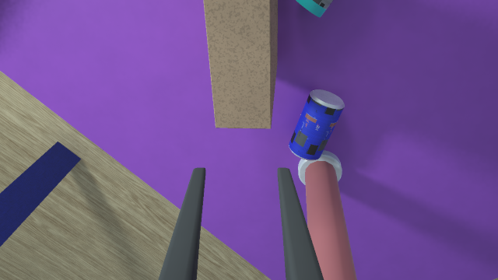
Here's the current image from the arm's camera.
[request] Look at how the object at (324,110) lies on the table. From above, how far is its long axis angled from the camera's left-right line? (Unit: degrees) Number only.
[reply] 74
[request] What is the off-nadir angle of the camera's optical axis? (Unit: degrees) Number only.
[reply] 31
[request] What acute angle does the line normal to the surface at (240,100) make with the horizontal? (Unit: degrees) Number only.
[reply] 90
